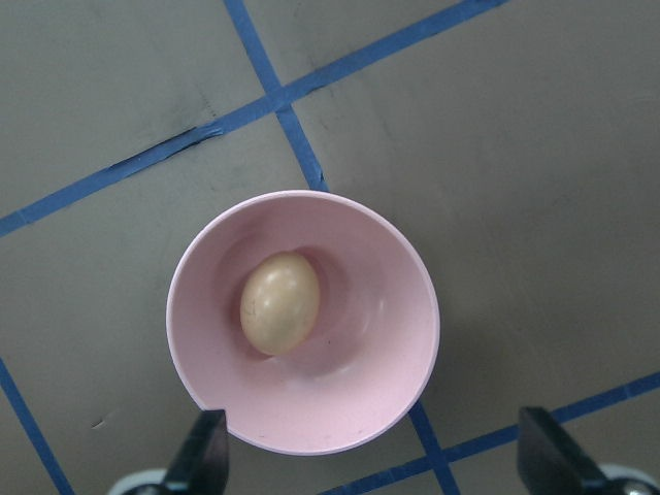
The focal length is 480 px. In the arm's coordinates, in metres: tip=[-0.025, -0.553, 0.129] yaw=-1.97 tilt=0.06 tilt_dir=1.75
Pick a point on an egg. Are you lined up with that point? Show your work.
Egg: pixel (281, 298)
Going straight down, the gripper lands at: (365, 319)
Offset right in the image ≈ -0.045 m
Offset up in the image ≈ 0.018 m
Image right, in the arm's axes = (cos(yaw), sin(yaw)) = (cos(-1.97), sin(-1.97)) = (-0.389, -0.921)
Image up, in the arm's axes = (-sin(yaw), cos(yaw)) = (0.921, -0.389)
Move = offset right × image right + offset up × image up = -0.045 × (-0.389, -0.921) + 0.018 × (0.921, -0.389) = (0.034, 0.034) m
Goal = tip + move = (-0.025, -0.553) + (0.034, 0.034) = (0.009, -0.519) m
Distance to move = √(0.034² + 0.034²) = 0.048 m
Lined up (within 0.02 m)? 0.048 ≥ 0.02, so no
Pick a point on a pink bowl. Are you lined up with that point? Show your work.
Pink bowl: pixel (324, 397)
Going straight down, the gripper lands at: (365, 319)
Offset right in the image ≈ -0.024 m
Offset up in the image ≈ -0.041 m
Image right, in the arm's axes = (cos(yaw), sin(yaw)) = (cos(-1.97), sin(-1.97)) = (-0.389, -0.921)
Image up, in the arm's axes = (-sin(yaw), cos(yaw)) = (0.921, -0.389)
Move = offset right × image right + offset up × image up = -0.024 × (-0.389, -0.921) + (-0.041) × (0.921, -0.389) = (-0.028, 0.038) m
Goal = tip + move = (-0.025, -0.553) + (-0.028, 0.038) = (-0.053, -0.515) m
Distance to move = √((-0.028)² + 0.038²) = 0.047 m
Lined up (within 0.02 m)? 0.047 ≥ 0.02, so no
